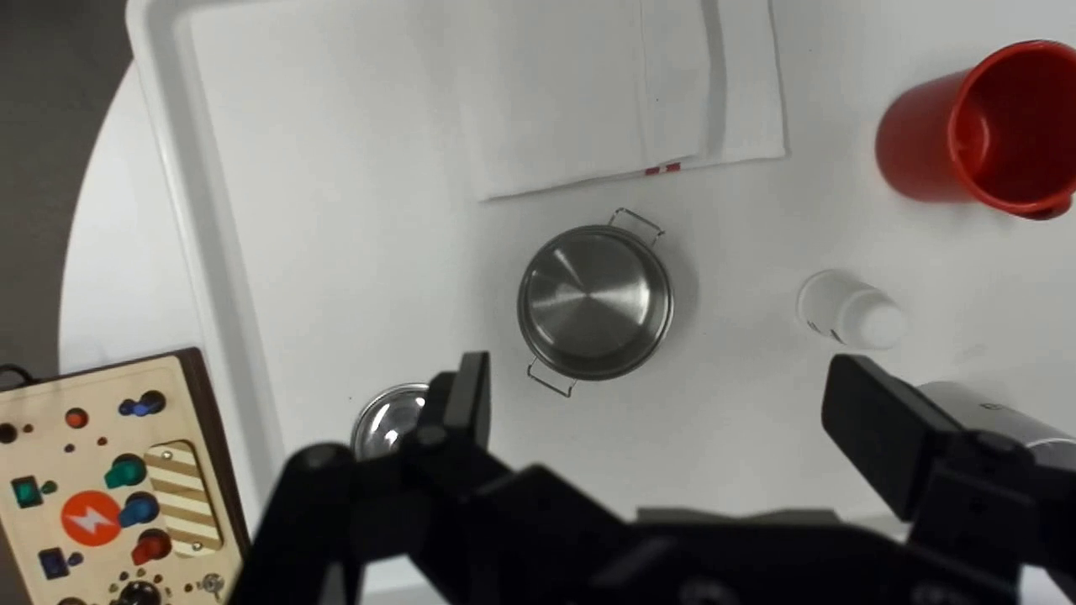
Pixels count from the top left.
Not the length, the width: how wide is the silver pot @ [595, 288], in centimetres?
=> Maybe 10.5 cm.
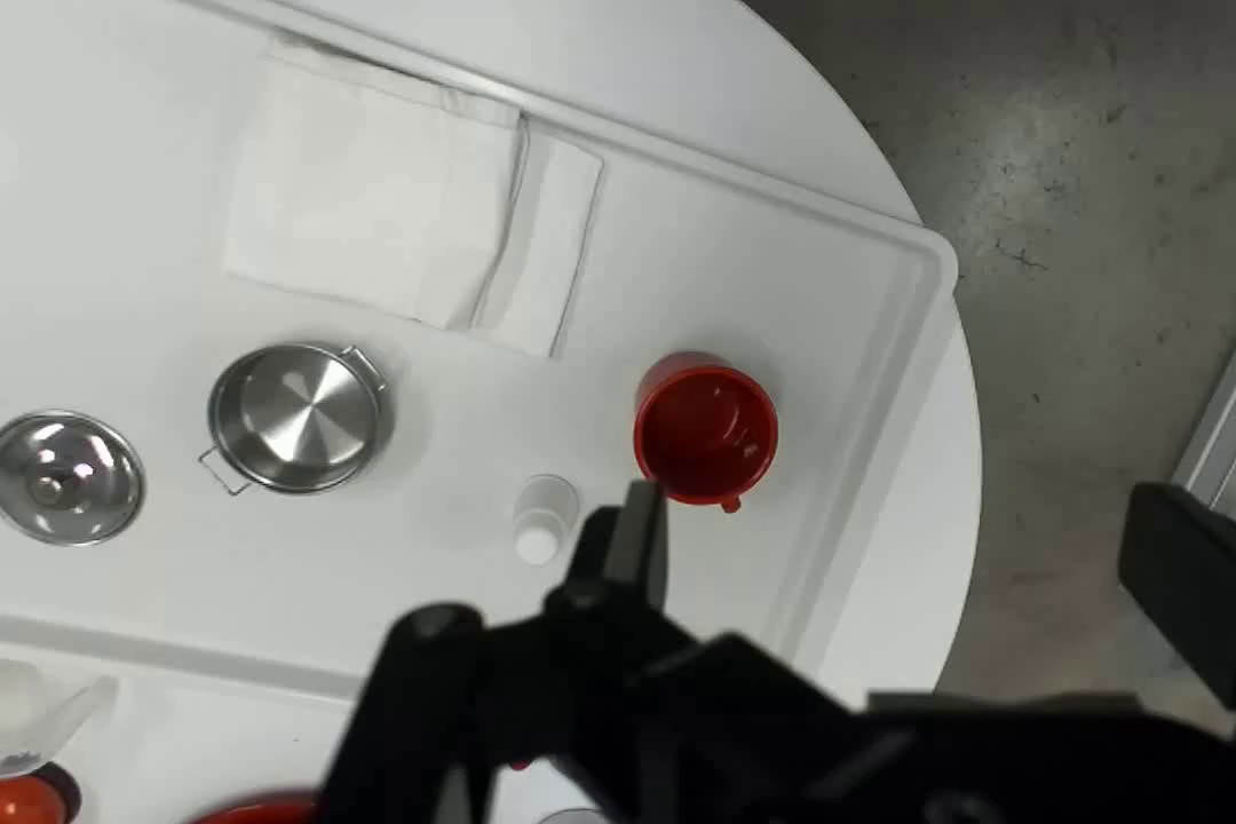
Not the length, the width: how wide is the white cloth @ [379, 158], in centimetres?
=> Maybe 16.1 cm.
